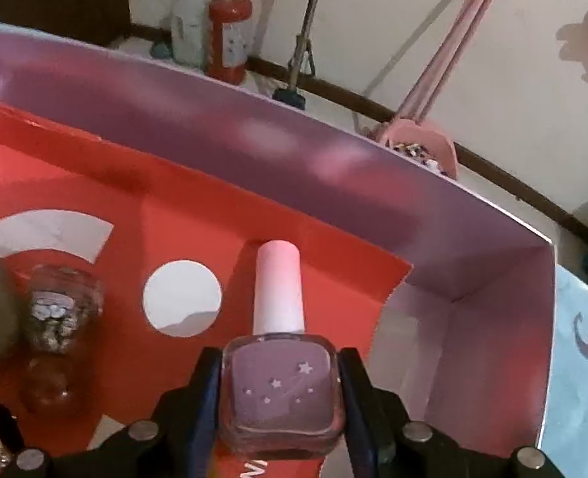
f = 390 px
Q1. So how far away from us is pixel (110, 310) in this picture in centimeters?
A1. 14.2

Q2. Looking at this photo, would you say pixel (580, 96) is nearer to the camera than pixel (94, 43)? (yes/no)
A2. yes

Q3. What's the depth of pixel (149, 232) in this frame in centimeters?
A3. 15.6

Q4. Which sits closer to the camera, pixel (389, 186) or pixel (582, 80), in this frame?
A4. pixel (389, 186)

